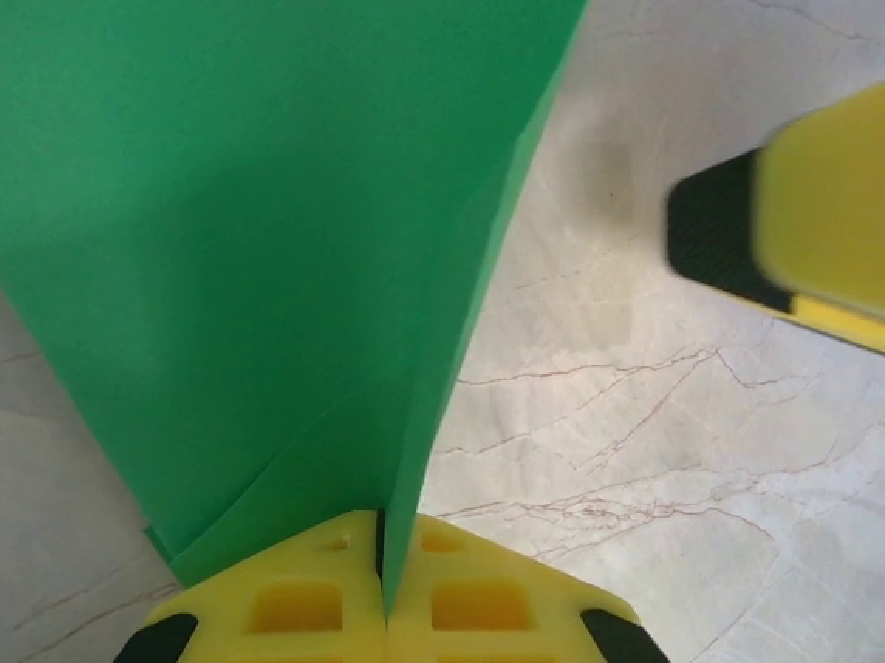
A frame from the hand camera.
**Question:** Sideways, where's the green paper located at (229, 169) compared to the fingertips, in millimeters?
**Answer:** Left by 21 millimeters.

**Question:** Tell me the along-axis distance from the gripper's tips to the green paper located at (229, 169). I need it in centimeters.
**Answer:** Approximately 1.4 centimeters.

